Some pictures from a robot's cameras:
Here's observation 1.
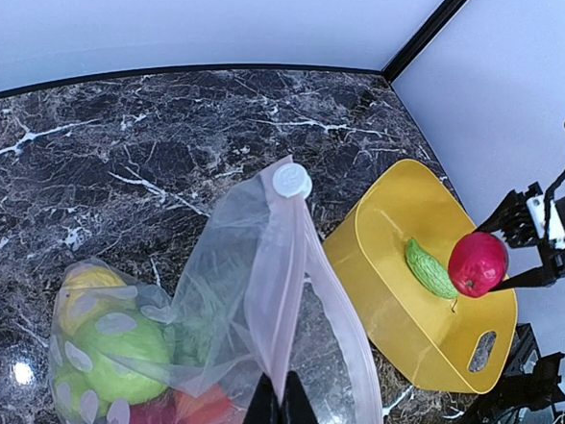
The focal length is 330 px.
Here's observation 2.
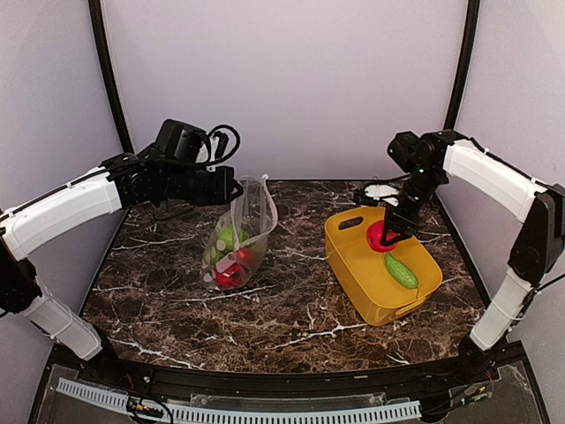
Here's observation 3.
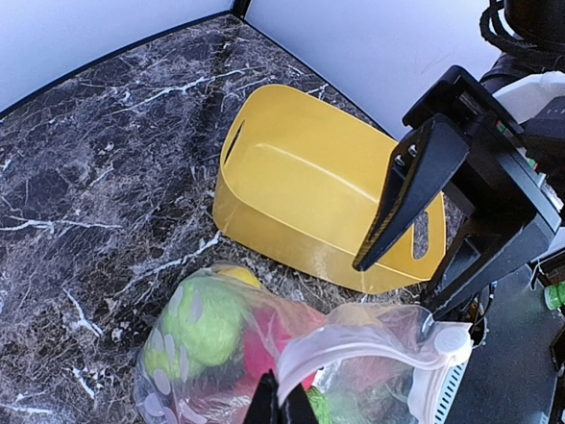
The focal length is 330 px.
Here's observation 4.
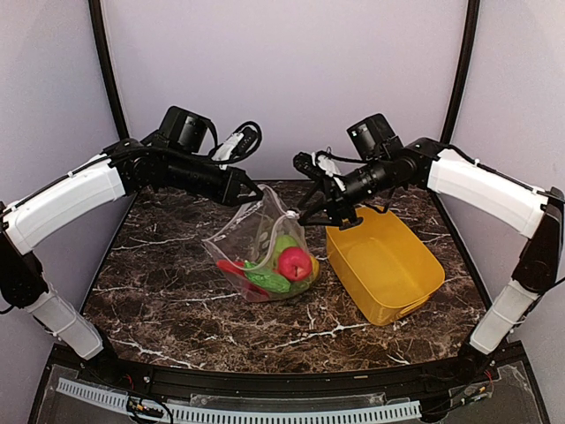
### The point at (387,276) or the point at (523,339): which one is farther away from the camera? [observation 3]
point at (523,339)

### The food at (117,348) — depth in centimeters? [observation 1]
21.1

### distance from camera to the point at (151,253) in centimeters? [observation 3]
37.8

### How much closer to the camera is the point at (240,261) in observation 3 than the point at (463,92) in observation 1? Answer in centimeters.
23.5

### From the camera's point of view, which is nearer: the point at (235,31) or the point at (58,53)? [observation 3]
point at (58,53)

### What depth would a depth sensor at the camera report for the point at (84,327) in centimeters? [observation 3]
30.8

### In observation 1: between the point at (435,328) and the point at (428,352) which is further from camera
point at (435,328)

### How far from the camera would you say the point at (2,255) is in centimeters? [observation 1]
27.2

